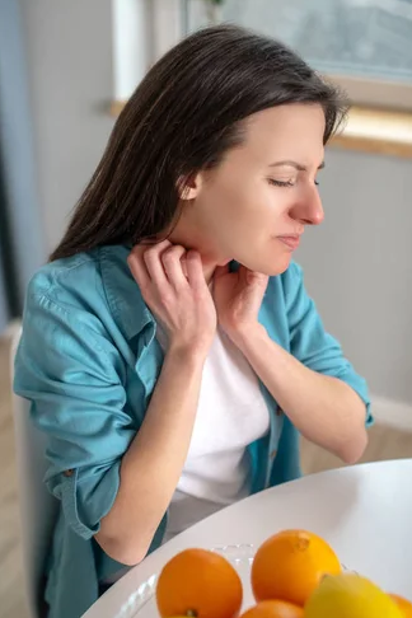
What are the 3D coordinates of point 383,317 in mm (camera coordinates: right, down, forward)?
(521, 24, 2153)

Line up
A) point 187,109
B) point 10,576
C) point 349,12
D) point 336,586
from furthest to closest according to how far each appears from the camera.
point 349,12
point 10,576
point 187,109
point 336,586

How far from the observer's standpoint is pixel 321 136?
91 centimetres

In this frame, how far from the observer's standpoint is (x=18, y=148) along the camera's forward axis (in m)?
2.32

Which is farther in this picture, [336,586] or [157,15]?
[157,15]

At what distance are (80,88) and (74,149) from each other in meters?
0.19

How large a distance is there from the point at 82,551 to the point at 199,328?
0.33 metres

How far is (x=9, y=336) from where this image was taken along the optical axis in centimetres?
265

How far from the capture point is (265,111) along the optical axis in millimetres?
865

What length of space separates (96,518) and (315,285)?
149 cm

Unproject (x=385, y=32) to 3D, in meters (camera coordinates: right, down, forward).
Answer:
(0.51, -0.79, 2.11)

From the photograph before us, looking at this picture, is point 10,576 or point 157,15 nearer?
point 10,576

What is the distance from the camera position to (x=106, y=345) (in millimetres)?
903

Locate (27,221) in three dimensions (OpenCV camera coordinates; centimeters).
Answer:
(-58, -28, 241)

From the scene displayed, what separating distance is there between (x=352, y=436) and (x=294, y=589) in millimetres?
516

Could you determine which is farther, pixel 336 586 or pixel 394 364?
pixel 394 364

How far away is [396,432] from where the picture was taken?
2.23m

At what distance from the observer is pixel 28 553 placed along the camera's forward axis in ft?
3.33

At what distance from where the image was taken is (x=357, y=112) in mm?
2146

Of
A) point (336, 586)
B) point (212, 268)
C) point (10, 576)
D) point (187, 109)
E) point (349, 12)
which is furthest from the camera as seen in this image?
point (349, 12)

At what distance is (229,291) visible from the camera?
1029 millimetres

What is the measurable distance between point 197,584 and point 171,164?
51 centimetres

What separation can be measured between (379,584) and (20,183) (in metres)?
1.90
